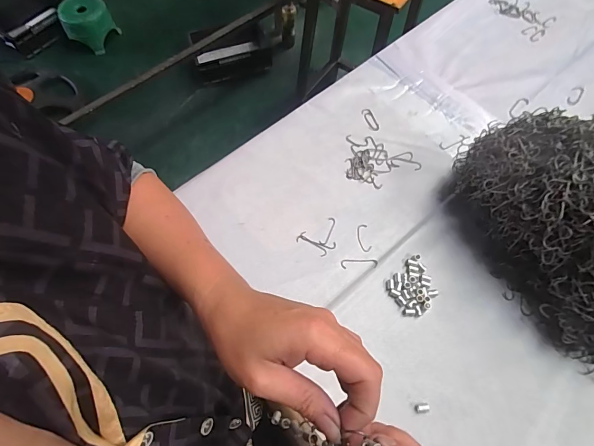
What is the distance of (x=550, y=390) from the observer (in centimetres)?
41.2

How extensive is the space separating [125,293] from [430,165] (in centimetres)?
44.0

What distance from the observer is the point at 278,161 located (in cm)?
52.0

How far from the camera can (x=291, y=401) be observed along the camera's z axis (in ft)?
0.692

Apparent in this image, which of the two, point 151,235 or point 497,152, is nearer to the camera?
point 151,235

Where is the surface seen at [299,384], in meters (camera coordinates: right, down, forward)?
(0.001, 0.096, 0.214)

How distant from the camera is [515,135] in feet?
1.402

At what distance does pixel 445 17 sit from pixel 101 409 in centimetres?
77.7

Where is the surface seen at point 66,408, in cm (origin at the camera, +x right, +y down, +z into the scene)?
(-12.1, 9.7, 18.2)

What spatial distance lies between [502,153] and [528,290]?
0.542 feet

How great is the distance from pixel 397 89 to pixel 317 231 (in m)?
0.286

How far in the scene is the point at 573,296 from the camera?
0.399 meters

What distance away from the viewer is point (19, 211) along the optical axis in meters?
0.178

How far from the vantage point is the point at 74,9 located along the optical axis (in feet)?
5.391

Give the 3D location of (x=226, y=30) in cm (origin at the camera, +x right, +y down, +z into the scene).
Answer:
(-27.0, -73.1, 134.9)

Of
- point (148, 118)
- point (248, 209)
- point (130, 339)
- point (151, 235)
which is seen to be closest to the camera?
point (130, 339)

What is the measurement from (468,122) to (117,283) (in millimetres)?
546

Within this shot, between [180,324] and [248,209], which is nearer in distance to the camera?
[180,324]

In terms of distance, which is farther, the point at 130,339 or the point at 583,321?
the point at 583,321

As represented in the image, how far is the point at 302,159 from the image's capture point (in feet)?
1.721

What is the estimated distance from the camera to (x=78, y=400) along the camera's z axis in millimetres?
191

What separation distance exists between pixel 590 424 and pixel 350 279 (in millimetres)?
288

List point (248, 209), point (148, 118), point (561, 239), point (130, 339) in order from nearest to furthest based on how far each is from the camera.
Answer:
point (130, 339)
point (561, 239)
point (248, 209)
point (148, 118)
